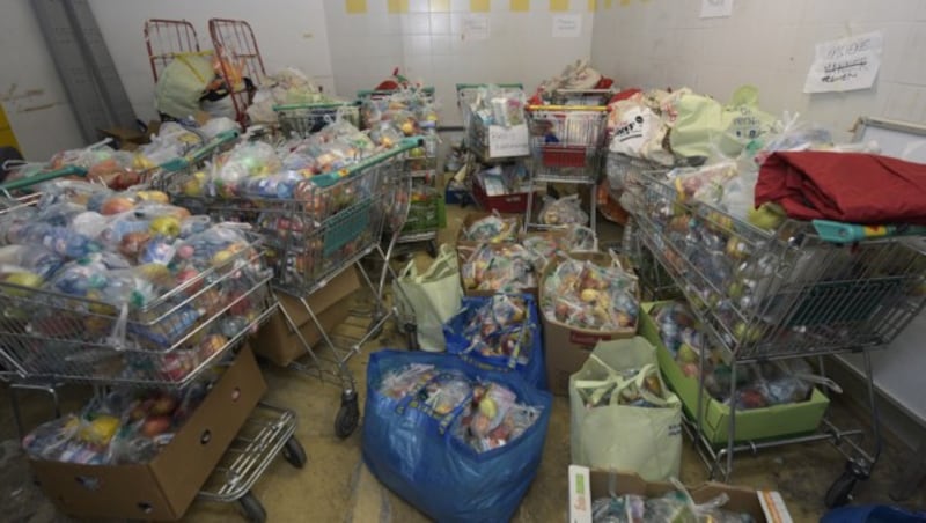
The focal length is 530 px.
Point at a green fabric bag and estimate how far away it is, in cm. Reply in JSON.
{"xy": [620, 421], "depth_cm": 141.6}
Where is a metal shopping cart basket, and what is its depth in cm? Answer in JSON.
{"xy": [318, 248], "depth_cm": 169.5}
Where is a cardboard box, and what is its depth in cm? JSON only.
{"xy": [721, 412], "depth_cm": 149.4}
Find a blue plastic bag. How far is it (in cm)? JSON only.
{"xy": [499, 361], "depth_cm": 176.1}
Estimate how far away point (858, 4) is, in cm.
170.4
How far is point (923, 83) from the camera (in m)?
1.53
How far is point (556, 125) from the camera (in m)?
2.53
